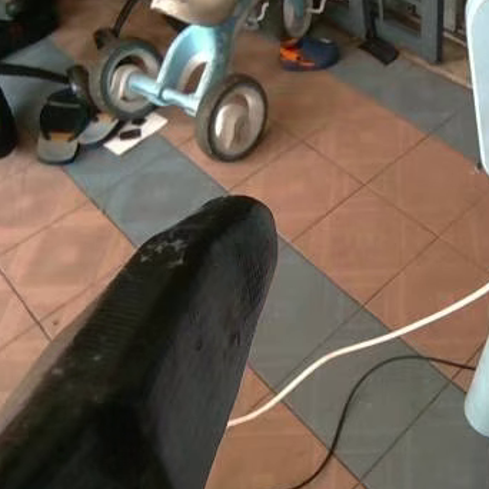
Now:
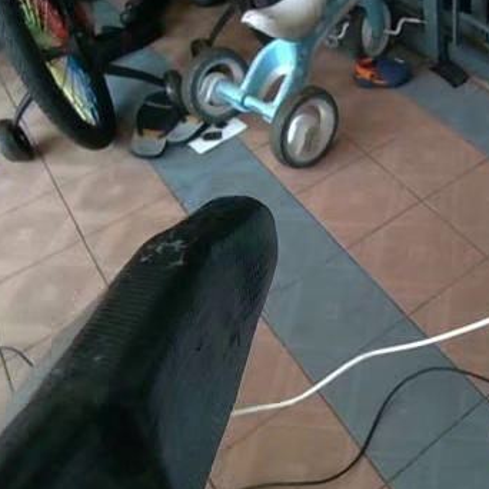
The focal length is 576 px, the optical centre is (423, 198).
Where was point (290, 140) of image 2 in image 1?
[219, 133]
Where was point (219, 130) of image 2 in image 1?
[137, 128]
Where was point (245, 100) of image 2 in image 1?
[163, 93]
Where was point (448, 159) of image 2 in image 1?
[386, 140]
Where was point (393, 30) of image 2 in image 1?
[316, 9]
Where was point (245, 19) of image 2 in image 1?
[154, 4]
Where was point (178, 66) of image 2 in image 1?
[82, 60]
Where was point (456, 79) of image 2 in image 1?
[387, 56]
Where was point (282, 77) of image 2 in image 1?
[202, 66]
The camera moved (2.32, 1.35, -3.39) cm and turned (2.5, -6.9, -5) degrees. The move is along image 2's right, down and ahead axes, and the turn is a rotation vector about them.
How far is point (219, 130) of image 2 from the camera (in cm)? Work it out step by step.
Same point in image 1: (137, 128)
Lens distortion: small
Corrected for the turn = (137, 128) rotated by (-2.5, 6.9, 5) degrees = (226, 136)
Shift in x = 226 - 219 = 7 px, too small to triangulate
Depth ≈ 130.0 cm
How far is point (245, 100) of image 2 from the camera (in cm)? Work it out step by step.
Same point in image 1: (163, 93)
Lens distortion: small
Corrected for the turn = (163, 93) rotated by (-2.5, 6.9, 5) degrees = (252, 105)
Shift in x = 252 - 245 = 7 px, too small to triangulate
Depth ≈ 122.9 cm
